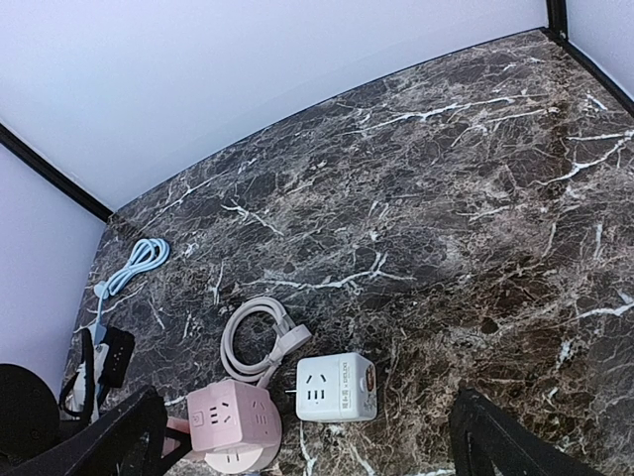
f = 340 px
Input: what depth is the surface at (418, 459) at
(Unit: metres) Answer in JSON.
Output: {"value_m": 0.244}
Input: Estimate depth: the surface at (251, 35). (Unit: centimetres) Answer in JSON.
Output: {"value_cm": 51.2}
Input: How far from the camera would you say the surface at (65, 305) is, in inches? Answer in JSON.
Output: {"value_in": 27.2}
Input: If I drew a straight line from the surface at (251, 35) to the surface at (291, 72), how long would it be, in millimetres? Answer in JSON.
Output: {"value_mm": 105}
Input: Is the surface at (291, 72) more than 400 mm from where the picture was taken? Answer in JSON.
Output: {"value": true}
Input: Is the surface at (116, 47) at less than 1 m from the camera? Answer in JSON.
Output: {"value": true}
